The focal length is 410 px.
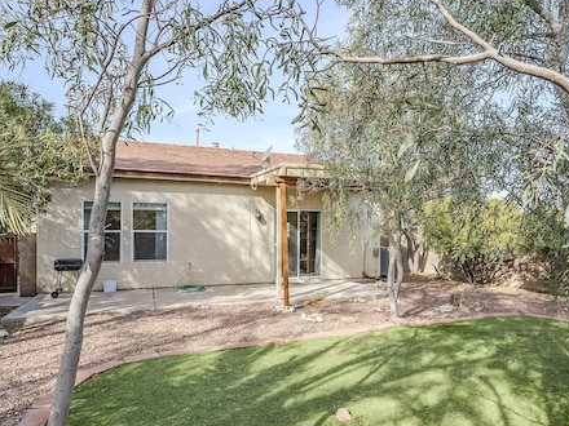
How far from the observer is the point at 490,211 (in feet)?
15.3

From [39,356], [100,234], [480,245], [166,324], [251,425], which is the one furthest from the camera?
[480,245]

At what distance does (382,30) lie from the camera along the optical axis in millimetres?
5671

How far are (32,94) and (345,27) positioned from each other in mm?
7494

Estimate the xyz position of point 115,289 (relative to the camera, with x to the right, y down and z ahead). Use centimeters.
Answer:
(-481, 221, 1169)

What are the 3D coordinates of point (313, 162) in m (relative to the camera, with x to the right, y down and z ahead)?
(0.66, -1.13, 9.35)

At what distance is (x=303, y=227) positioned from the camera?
46.8 feet

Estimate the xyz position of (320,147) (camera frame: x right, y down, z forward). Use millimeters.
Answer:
(744, -1345, 8701)

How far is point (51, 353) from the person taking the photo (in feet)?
20.8

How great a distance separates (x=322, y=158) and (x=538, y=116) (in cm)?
467

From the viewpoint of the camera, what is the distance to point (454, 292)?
36.3ft

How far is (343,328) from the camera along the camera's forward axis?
7.76 m

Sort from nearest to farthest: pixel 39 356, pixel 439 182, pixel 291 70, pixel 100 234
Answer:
pixel 100 234 < pixel 291 70 < pixel 439 182 < pixel 39 356

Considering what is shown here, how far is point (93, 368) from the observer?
559 centimetres

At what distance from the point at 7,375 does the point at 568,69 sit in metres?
7.59

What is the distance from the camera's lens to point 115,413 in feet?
14.0

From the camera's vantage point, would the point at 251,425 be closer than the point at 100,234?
No

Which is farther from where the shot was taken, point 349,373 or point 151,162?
point 151,162

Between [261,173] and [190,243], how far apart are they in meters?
3.26

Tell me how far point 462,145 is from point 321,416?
301cm

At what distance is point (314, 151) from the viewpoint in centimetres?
900

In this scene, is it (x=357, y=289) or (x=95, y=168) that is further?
(x=357, y=289)

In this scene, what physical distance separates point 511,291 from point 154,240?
10.8 metres
